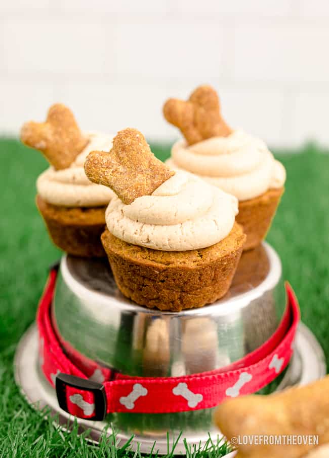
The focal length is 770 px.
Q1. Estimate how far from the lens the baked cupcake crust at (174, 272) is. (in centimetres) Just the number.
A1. 36.5

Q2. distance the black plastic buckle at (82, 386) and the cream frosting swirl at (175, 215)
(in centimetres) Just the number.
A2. 10.0

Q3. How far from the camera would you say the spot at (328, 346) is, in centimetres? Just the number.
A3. 48.3

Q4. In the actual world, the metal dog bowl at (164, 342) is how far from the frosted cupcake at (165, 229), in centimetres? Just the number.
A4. 6.4

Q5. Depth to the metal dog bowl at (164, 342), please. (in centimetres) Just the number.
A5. 38.7

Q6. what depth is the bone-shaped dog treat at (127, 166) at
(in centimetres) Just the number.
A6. 36.6

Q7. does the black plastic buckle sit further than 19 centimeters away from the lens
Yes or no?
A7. yes

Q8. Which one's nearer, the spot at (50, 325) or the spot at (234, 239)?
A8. spot at (234, 239)

